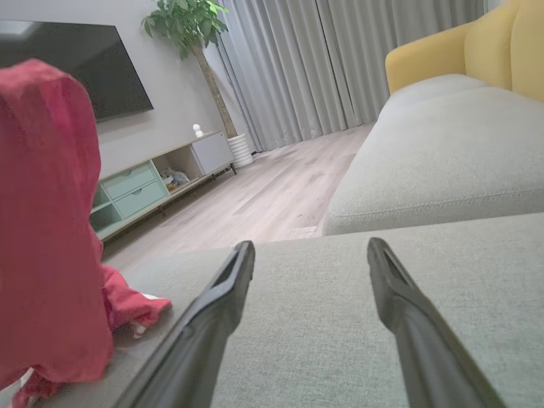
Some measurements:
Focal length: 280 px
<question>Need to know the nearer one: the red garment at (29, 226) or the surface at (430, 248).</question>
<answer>the red garment at (29, 226)</answer>
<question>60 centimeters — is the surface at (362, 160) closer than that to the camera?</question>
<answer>no</answer>
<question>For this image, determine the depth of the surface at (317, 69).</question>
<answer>approx. 347.7 centimeters</answer>
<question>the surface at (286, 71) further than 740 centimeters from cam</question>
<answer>no</answer>
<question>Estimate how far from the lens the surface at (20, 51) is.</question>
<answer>approx. 201.6 centimeters</answer>
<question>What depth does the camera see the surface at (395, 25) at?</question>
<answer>approx. 295.6 centimeters</answer>
